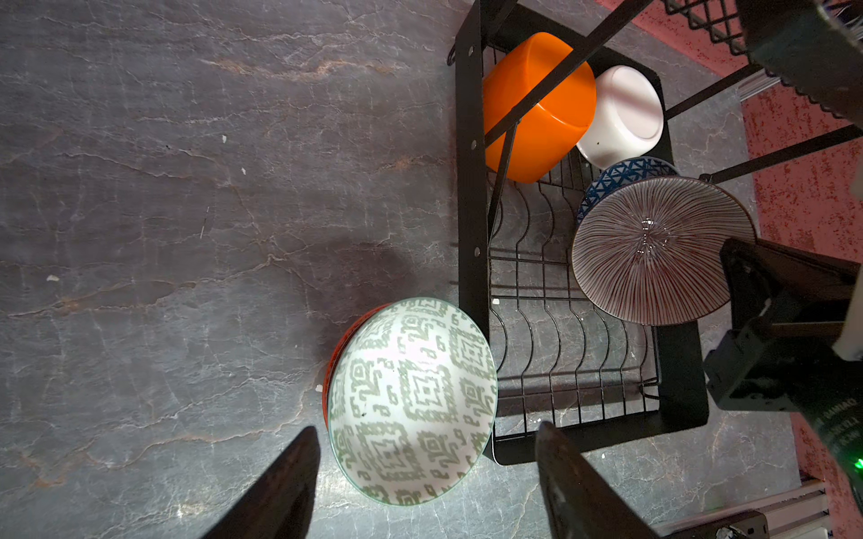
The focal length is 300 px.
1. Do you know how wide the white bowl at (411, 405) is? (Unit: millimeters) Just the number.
115
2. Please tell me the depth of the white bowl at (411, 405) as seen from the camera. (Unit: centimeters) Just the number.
22.4
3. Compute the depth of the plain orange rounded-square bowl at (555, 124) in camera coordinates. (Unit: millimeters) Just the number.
259
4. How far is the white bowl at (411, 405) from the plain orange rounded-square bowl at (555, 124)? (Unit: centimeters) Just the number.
24.5
